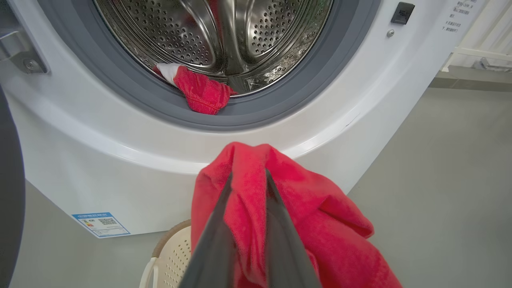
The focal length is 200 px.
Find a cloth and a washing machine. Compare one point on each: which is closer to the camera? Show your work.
Cloth: at (207, 93), depth ≈ 27.5 cm
Washing machine: at (329, 63), depth ≈ 24.2 cm
Compare the depths: 24.2 < 27.5
Answer: washing machine
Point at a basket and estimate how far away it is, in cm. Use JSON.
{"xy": [169, 260], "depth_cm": 32.0}
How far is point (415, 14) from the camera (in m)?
0.21
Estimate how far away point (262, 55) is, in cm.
53.2
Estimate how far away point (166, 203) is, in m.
0.35
